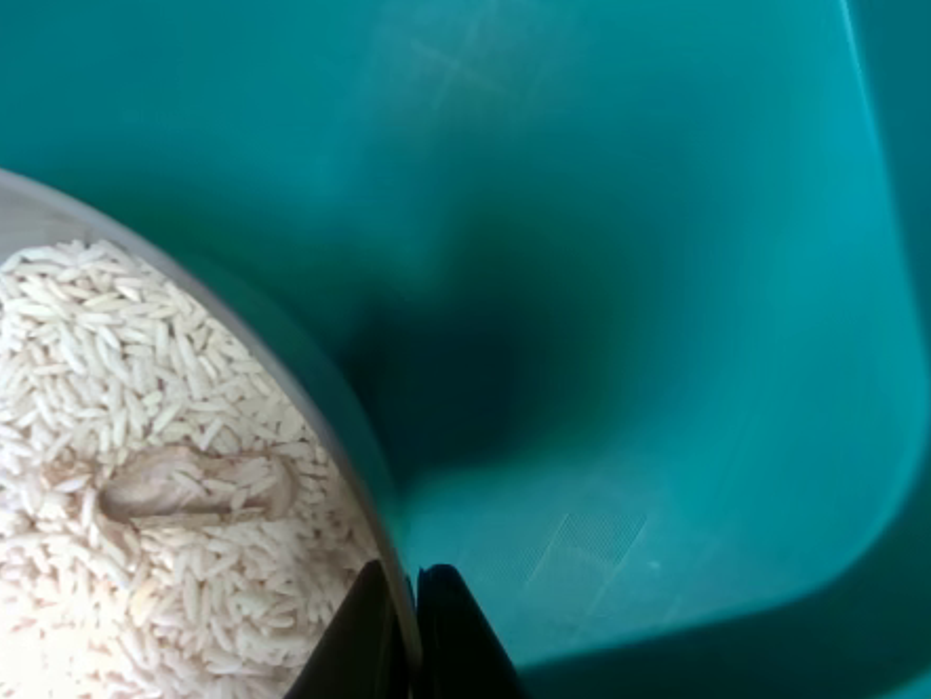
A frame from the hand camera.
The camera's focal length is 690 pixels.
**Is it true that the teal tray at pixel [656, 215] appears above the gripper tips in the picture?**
Yes.

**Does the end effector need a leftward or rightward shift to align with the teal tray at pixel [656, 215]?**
The answer is right.

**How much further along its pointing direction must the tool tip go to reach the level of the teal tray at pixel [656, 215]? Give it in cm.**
Around 3.7 cm forward.

